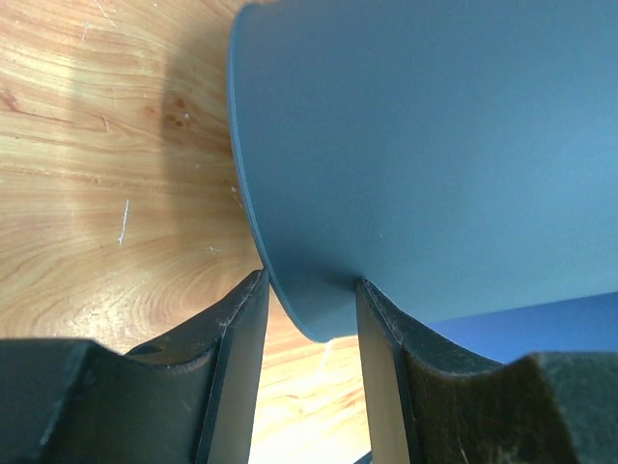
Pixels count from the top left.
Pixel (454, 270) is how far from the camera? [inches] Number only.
5.6

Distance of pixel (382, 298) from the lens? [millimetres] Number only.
114

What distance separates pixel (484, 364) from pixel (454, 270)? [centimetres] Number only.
7.8

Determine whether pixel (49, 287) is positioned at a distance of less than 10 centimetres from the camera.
no

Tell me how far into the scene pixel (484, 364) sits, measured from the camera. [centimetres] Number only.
6.9

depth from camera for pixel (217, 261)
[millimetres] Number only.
229

